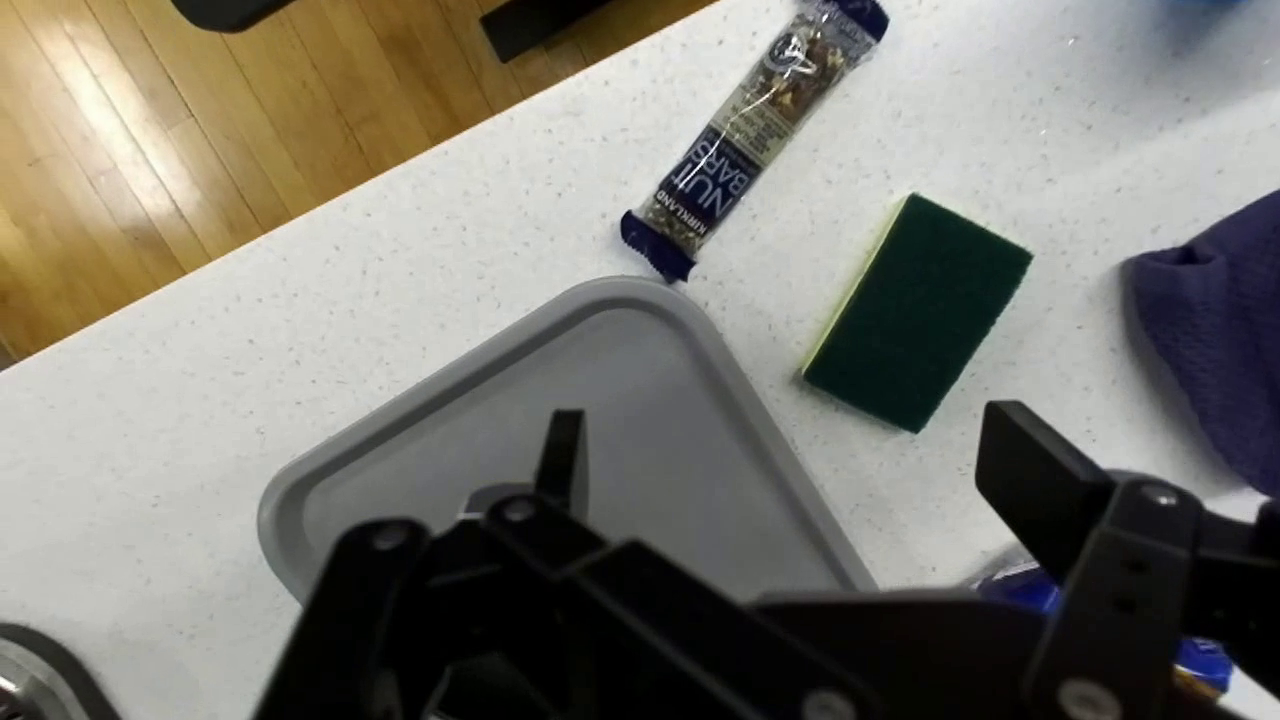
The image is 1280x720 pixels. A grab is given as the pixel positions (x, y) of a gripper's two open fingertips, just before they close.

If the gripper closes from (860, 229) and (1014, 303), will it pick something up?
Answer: Yes

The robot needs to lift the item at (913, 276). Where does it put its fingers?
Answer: [[833, 276], [983, 352]]

